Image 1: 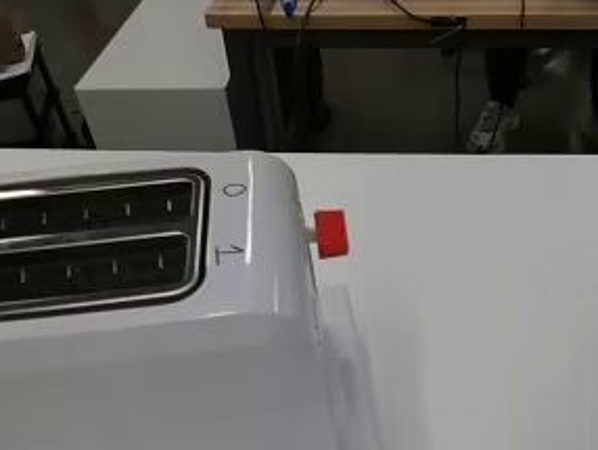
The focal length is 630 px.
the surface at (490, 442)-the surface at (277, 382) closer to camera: surface at (277, 382)
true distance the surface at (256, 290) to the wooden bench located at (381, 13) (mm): 753
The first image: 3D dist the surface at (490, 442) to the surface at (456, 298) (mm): 139
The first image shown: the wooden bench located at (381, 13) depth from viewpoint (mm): 971
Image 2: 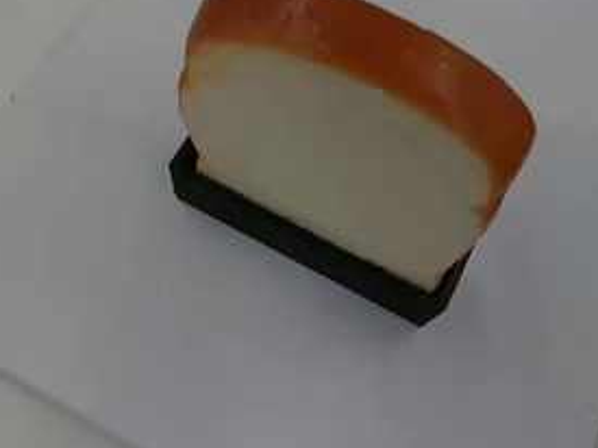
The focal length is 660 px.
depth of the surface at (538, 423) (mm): 336
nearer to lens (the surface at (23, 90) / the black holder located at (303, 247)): black holder located at (303, 247)
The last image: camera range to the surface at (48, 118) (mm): 379
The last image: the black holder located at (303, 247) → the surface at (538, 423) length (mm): 149
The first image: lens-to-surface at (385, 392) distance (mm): 527
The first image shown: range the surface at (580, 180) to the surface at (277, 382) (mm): 490
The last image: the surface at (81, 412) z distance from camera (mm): 318
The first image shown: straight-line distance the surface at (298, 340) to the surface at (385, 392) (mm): 230
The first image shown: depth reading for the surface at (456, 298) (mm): 588
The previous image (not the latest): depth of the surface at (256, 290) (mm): 325
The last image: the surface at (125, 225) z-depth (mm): 354
